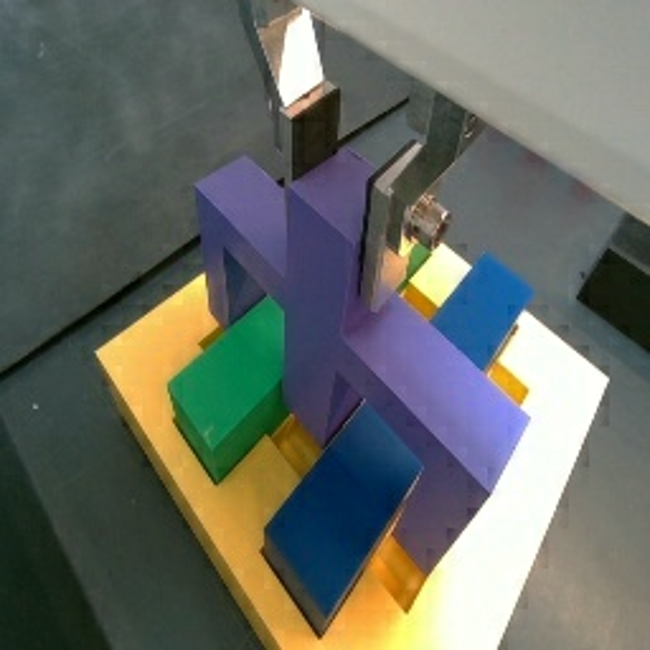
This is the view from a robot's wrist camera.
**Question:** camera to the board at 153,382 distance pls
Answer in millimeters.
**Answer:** About 226 mm from the camera.

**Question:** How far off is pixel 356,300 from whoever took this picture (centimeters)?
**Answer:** 14.3 cm from the camera.

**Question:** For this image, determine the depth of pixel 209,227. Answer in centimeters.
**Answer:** Estimated at 19.4 cm.

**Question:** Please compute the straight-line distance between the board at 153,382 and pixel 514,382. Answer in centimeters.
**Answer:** ~22.3 cm

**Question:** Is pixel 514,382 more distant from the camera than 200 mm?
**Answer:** yep

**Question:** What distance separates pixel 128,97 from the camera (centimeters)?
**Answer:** The camera is 32.0 cm from pixel 128,97.

